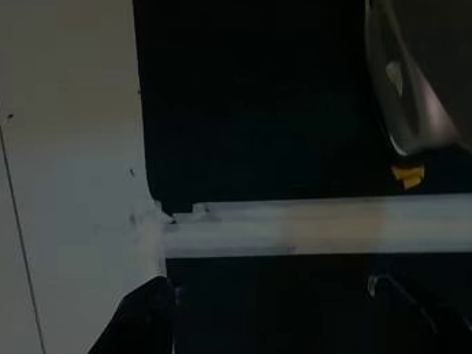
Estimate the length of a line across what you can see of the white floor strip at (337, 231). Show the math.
Actual size ≈ 6.7 cm
Endpoints: (337, 199), (338, 253)
Size in pixels = √((338 - 337)² + (253 - 199)²) = 54 px
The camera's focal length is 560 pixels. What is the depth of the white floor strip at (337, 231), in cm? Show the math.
Depth = focal length · actual size / size in pixels = 560 · 6.7 / 54 = 69.5 cm
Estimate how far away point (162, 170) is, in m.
0.669
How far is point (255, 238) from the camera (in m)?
0.682
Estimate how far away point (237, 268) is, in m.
0.702
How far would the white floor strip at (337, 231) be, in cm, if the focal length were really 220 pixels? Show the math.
Depth = focal length · actual size / size in pixels = 220 · 6.7 / 54 = 27.3 cm
